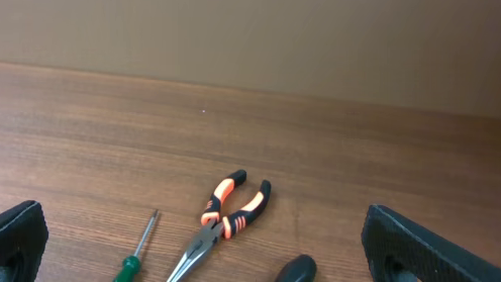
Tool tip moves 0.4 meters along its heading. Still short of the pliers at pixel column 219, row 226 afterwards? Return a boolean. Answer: False
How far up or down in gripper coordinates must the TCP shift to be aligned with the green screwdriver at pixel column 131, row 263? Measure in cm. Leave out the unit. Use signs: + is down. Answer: 16.8
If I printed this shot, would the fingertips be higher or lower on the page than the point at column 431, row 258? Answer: Higher
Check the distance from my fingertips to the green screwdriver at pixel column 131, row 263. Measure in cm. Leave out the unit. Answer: 21.5
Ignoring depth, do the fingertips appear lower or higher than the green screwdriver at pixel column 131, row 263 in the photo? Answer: Higher
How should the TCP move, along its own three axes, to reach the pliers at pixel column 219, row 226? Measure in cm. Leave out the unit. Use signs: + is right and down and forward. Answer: [1.4, 17.2, 16.4]
